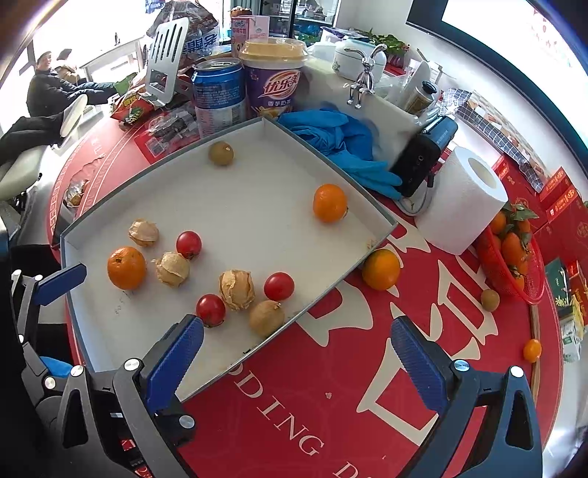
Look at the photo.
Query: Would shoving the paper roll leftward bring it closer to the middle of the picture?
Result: yes
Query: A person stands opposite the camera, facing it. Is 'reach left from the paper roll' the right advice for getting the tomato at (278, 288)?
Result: no
